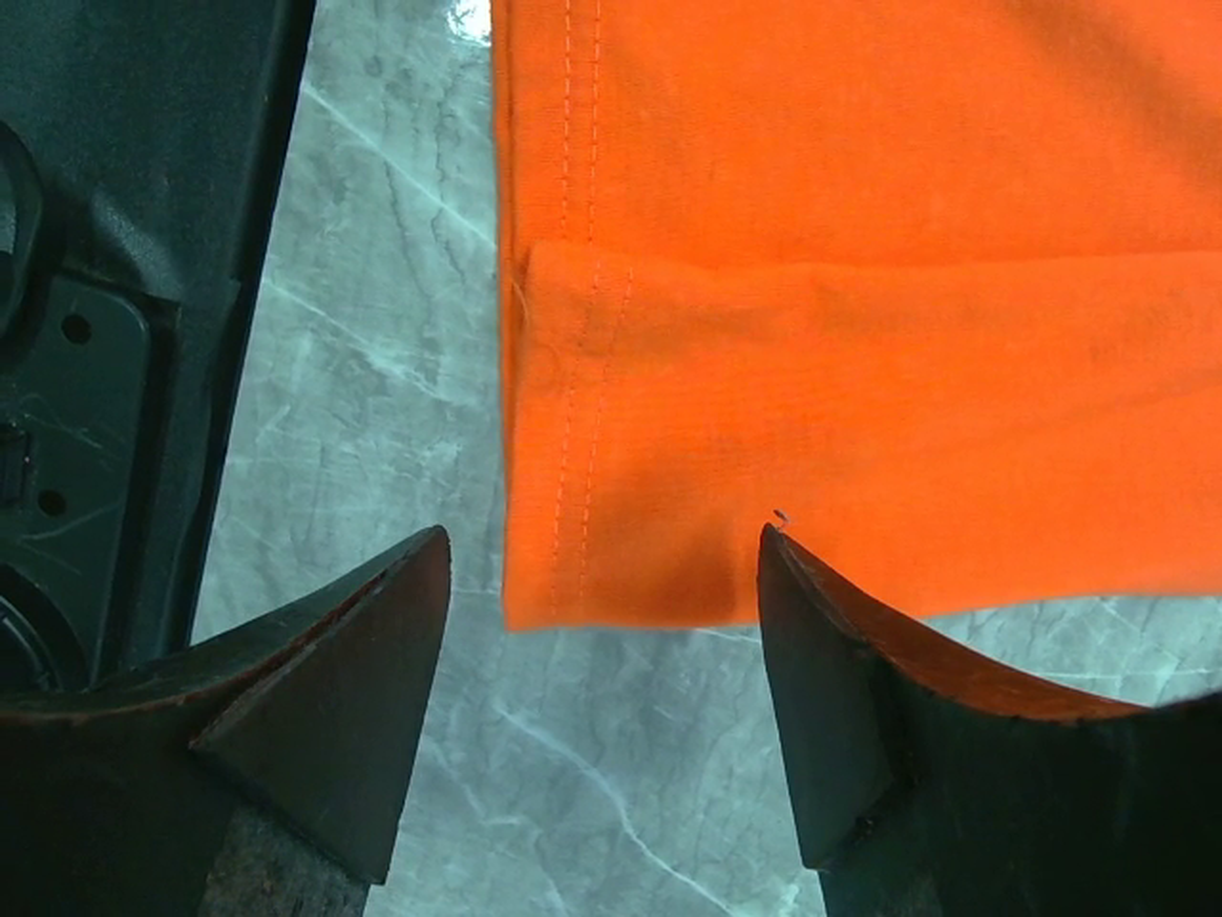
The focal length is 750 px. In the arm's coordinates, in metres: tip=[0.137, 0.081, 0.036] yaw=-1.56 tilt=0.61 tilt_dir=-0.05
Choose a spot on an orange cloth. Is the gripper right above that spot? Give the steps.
Orange cloth: pixel (860, 268)
Spot straight below the gripper: (599, 507)
Offset right in the image ≈ 0.057 m
Offset up in the image ≈ 0.052 m
Image right, in the arm's axes = (cos(yaw), sin(yaw)) = (cos(-1.56), sin(-1.56)) = (0.011, -1.000)
Image up, in the arm's axes = (-sin(yaw), cos(yaw)) = (1.000, 0.011)
Move = offset right · image right + offset up · image up = 0.057 · (0.011, -1.000) + 0.052 · (1.000, 0.011) = (0.053, -0.056) m
Target = tip + move = (0.137, 0.081) + (0.053, -0.056) = (0.190, 0.025) m
Distance to move = √(0.053² + (-0.056)²) = 0.077 m
Lined up (within 0.02 m)? 0.077 ≥ 0.02, so no
